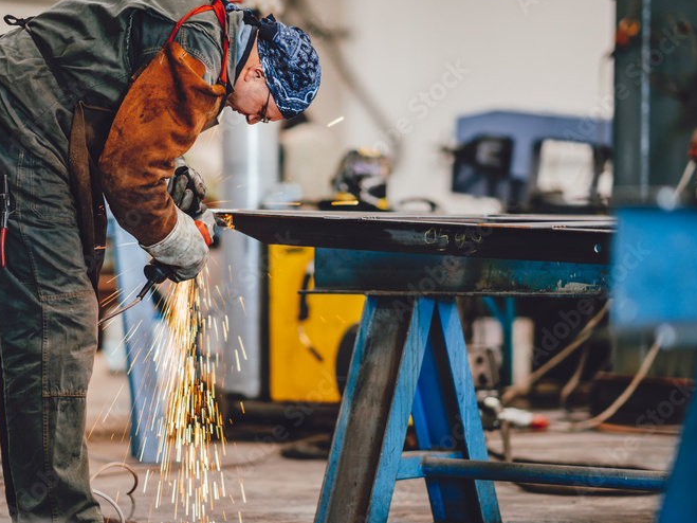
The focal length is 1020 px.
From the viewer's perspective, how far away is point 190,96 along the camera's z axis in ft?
6.77

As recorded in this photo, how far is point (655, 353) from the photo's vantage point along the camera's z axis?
4921mm

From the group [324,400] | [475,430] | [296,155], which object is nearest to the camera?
[475,430]

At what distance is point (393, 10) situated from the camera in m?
12.3

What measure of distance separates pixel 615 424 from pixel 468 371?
8.81 feet

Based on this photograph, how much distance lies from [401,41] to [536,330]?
249 inches

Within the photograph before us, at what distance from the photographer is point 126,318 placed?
3896 mm

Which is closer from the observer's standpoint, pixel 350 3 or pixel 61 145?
pixel 61 145

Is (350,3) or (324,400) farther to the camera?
(350,3)

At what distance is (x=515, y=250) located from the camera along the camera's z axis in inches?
87.2

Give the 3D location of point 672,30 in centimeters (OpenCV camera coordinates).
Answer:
(155, -110, 495)

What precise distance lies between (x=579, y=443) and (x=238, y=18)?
117 inches

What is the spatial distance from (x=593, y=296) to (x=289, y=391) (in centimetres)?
232

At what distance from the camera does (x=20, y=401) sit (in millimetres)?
2079

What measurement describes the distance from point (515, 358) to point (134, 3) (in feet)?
15.4

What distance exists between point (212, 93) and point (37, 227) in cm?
45

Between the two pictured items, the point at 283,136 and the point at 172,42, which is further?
the point at 283,136

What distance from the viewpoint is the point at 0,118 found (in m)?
2.10

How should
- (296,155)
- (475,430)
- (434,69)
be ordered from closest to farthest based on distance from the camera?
(475,430) < (296,155) < (434,69)

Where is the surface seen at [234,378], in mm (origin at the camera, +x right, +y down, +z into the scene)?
(-534, 546, 4765)

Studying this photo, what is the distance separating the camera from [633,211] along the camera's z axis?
44.7 inches

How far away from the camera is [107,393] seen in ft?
21.1

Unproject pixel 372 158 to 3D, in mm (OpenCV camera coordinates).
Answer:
(107, -453, 4524)
